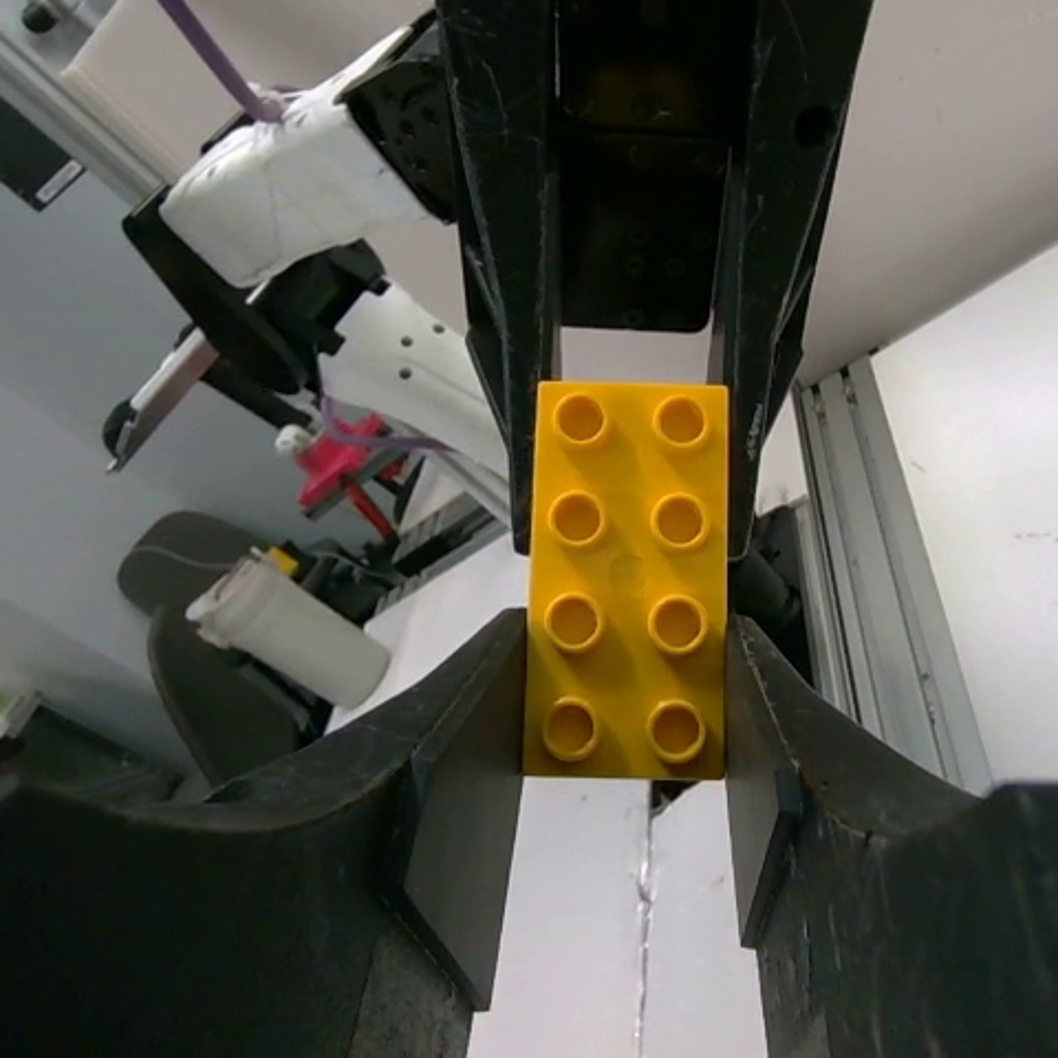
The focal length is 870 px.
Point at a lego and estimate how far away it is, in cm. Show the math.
Pixel: (624, 699)
Opposite edges: (624, 777), (630, 385)
Apparent size = sqrt((630 - 624)**2 + (777 - 385)**2) = 392 px
Real size ~ 6.3 cm
Depth = focal length * real size / apparent size = 870 * 6.3 / 392 = 14.0 cm
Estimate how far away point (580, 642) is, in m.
0.14
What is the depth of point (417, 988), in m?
0.08
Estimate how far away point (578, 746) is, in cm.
13.4
